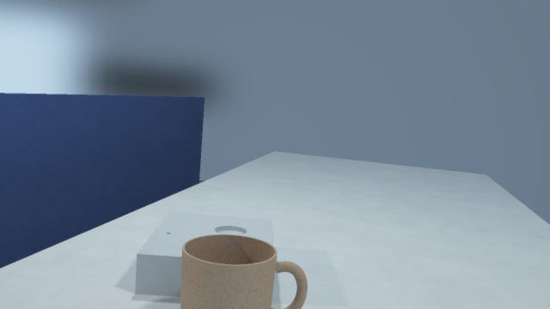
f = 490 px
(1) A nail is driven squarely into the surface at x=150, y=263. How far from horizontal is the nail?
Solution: 0 degrees
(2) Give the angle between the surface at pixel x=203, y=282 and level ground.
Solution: 89 degrees
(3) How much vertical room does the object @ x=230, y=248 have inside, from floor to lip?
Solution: 7 centimetres
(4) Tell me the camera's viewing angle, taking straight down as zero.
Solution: 83 degrees
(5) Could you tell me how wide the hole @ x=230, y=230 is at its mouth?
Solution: 4 centimetres
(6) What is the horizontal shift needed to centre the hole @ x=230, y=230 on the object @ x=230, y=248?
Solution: 17 centimetres
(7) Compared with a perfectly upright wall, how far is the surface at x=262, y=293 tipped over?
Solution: 2 degrees
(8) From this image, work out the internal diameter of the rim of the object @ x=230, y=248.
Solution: 8 centimetres
